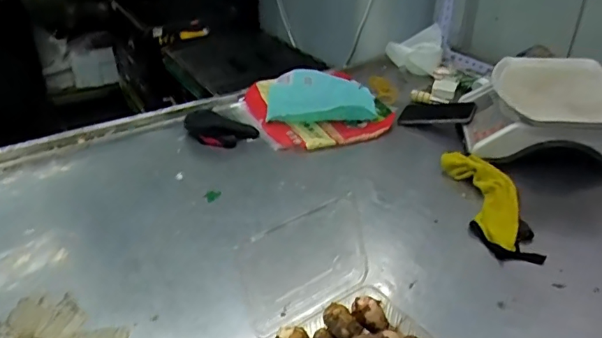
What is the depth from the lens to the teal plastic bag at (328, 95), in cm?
121.1
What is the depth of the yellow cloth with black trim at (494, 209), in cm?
84.4
